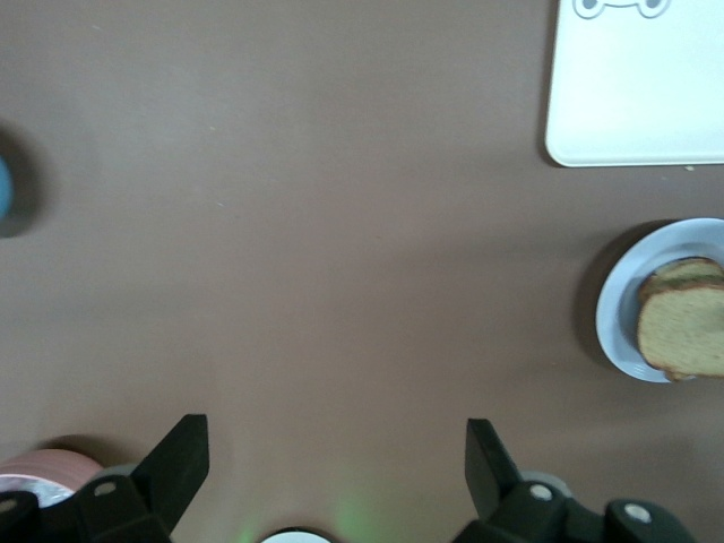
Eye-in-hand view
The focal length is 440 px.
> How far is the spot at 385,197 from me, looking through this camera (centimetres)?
The depth is 52.0 centimetres.
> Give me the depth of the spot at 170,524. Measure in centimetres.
It's 12.5 centimetres away.
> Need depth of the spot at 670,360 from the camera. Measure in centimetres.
53.0 centimetres, roughly.
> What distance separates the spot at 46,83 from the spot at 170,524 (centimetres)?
The distance is about 52.6 centimetres.
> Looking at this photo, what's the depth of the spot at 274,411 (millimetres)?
I'd estimate 601 millimetres.
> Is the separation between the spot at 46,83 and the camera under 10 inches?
no
